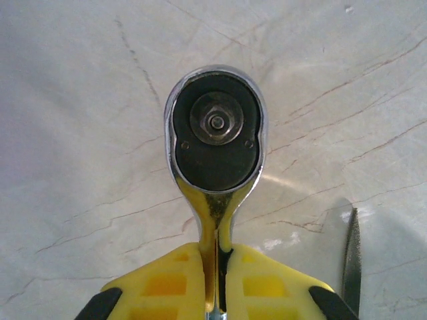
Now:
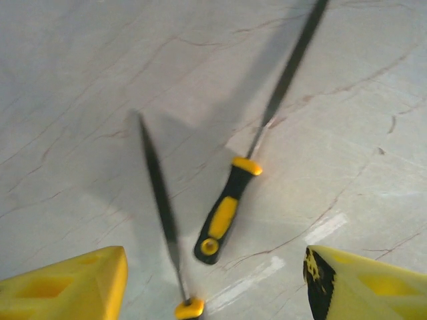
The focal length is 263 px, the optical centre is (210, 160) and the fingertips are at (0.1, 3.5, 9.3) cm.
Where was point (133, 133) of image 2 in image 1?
[334, 232]
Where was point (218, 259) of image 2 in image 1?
out of view
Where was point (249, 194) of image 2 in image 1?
out of view
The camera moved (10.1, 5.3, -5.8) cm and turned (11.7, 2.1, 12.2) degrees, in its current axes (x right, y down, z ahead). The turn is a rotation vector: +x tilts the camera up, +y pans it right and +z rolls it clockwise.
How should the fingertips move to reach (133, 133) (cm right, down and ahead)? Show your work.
Match in image 1: (334, 232)
Lens distortion: small
Without the rotation = (334, 232) rotated by (-11.7, -2.1, -12.2) degrees = (349, 262)
Parallax in x = 349 − 133 = 216 px
Pixels from centre = 349 − 210 = 139 px
Depth = (focal length × move right − pixels from centre × move ahead) ÷ parallax = (263 × 10.1 − 139 × (-5.8)) ÷ 216 = (2656.3 − (-806.2)) ÷ 216 = 3462.5 ÷ 216 = 16.0 cm
Right of the camera = (x − centre x) × depth ÷ focal length = (133 − 210) × 16.0 ÷ 263 = -4.7 cm
Down from the camera = (y − centre y) × depth ÷ focal length = (133 − 160) × 16.0 ÷ 263 = -1.6 cm
Offset = (right, down, depth) − fingertips = (-4.7, -1.6, 16.0) − (0.1, 3.5, 9.3) = (-4.8, -5.1, 6.7) cm
Would the fingertips close on that exact spot? no
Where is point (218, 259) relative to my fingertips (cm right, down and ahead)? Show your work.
Match in image 1: out of view, so can't triangulate
Depth ≈ 14.0 cm
Right of the camera = (x − centre x) × depth ÷ focal length = (218 − 210) × 14.0 ÷ 263 = 0.4 cm
Down from the camera = (y − centre y) × depth ÷ focal length = (259 − 160) × 14.0 ÷ 263 = 5.3 cm
Offset = (right, down, depth) − fingertips = (0.4, 5.3, 14.0) − (0.1, 3.5, 9.3) = (0.3, 1.8, 4.7) cm
Would the fingertips close on that exact spot? no
